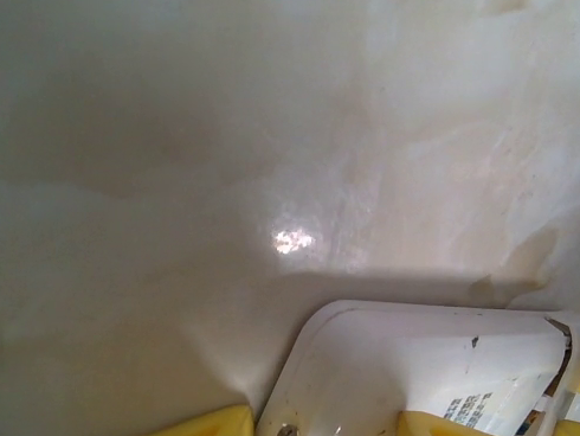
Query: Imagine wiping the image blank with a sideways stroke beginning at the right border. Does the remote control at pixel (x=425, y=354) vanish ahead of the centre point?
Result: yes
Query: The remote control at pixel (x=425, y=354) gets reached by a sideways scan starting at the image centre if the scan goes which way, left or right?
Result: right
